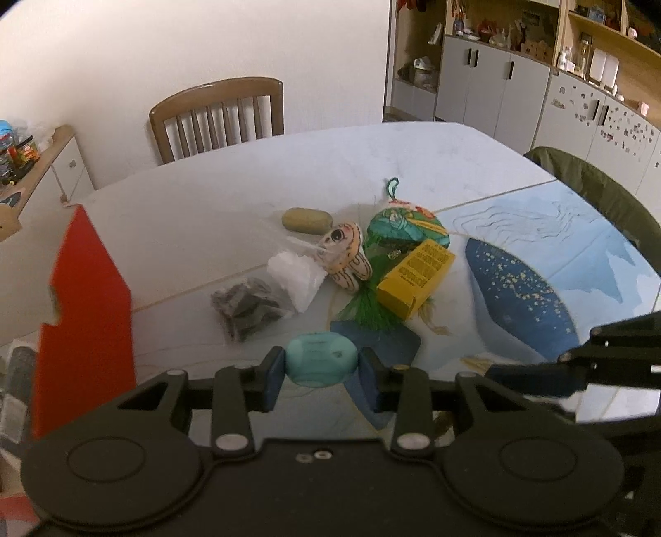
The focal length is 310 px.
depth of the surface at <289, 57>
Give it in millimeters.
Approximately 916 millimeters.
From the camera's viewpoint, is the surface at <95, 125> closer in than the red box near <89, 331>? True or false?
False.
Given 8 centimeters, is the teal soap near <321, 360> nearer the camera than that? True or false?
False.
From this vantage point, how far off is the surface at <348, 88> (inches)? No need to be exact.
Approximately 44 inches.
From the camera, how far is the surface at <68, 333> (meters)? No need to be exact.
Approximately 0.13 meters.
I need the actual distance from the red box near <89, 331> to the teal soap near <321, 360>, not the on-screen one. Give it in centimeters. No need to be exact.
Approximately 15 centimeters.
